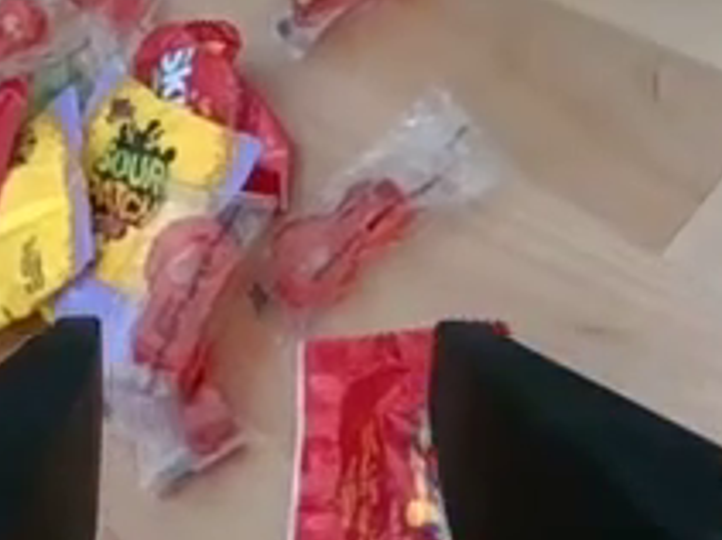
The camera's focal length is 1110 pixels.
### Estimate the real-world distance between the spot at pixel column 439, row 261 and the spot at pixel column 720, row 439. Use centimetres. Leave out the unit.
7.8

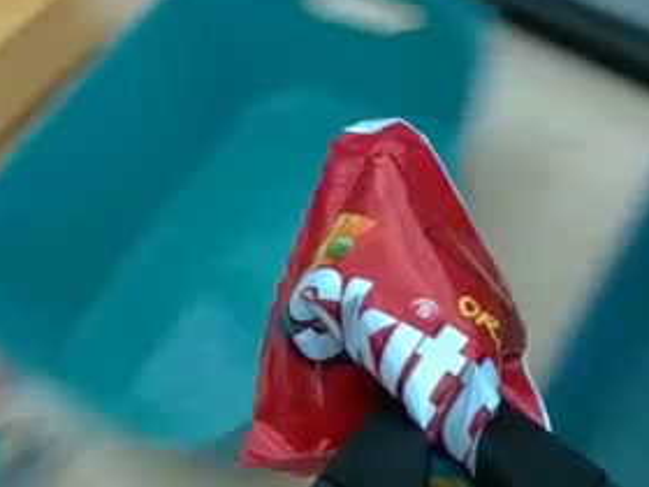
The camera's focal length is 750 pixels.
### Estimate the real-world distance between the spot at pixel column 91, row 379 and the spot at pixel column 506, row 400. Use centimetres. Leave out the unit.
25.9

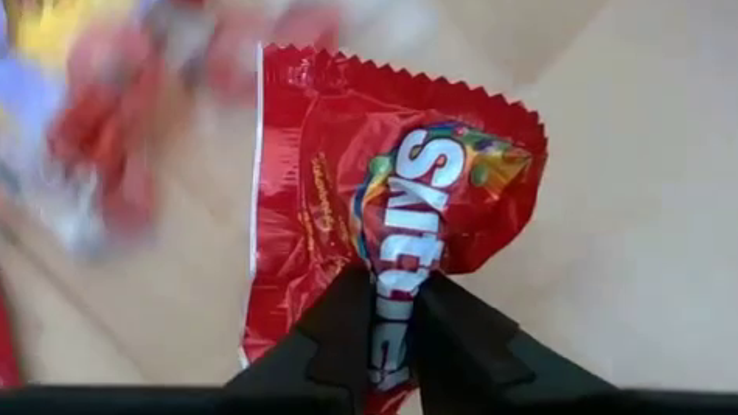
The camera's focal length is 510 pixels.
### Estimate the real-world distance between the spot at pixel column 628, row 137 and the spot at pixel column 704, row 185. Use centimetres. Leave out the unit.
2.7

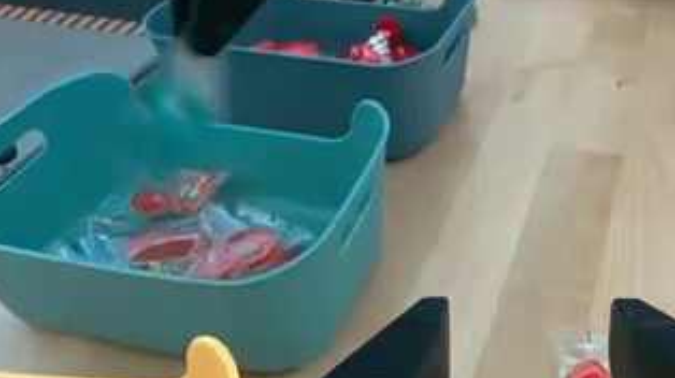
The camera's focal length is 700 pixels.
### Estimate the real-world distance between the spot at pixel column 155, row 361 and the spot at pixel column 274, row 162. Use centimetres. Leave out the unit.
12.8

